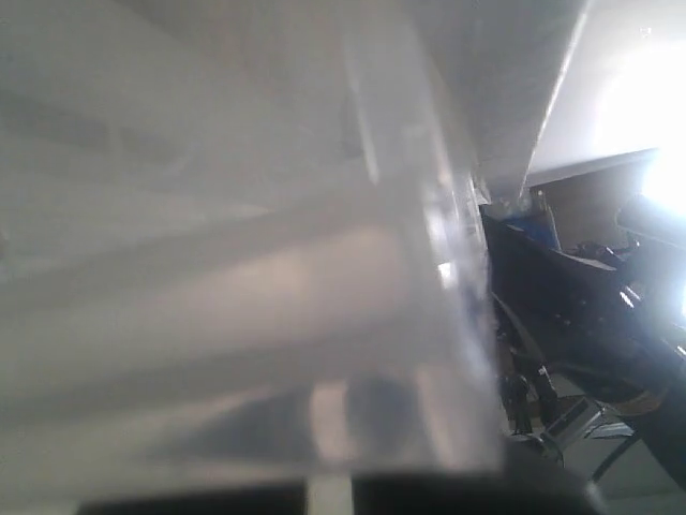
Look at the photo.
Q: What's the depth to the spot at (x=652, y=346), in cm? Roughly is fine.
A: 27
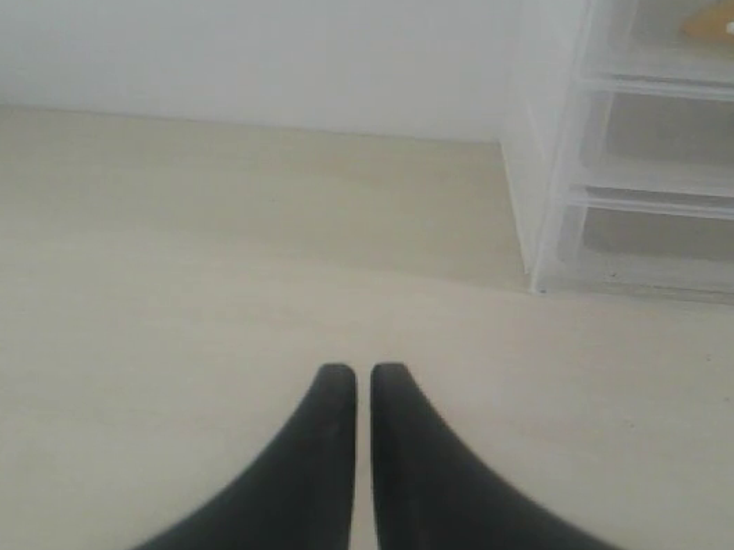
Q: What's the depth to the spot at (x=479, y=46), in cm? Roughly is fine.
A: 61
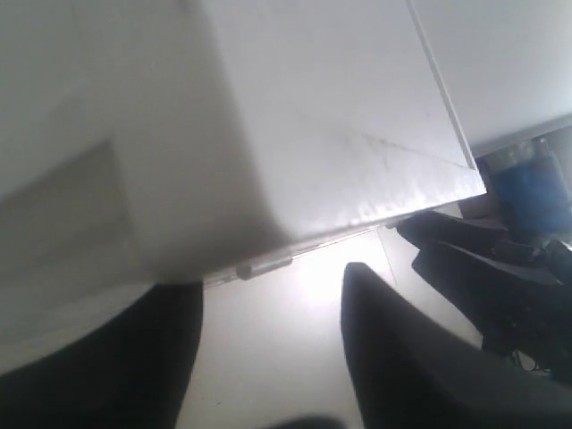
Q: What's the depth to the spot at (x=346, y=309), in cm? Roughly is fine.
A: 11
